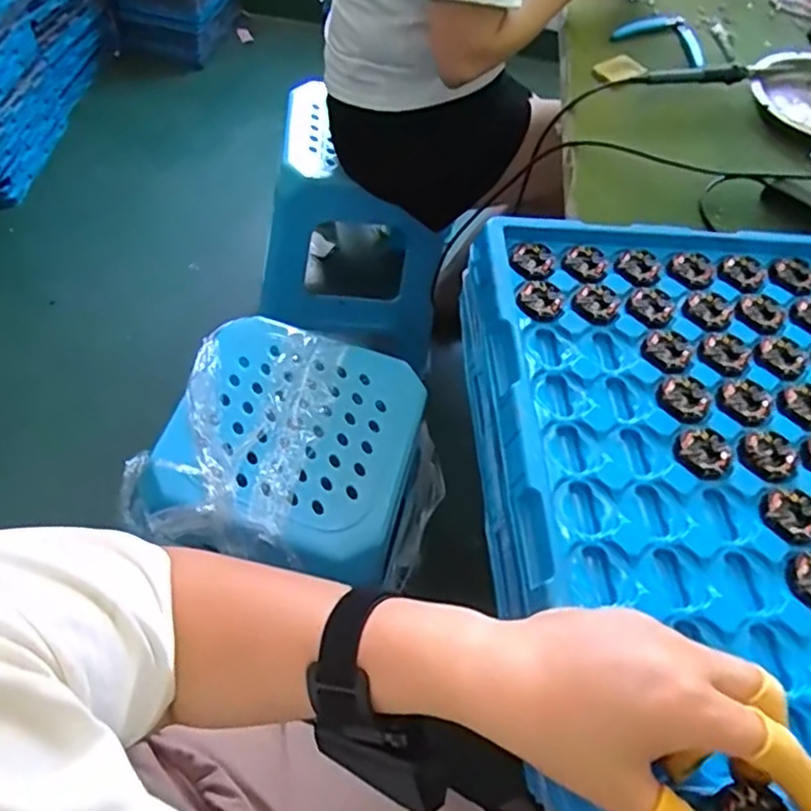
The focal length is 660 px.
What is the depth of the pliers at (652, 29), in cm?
78.7
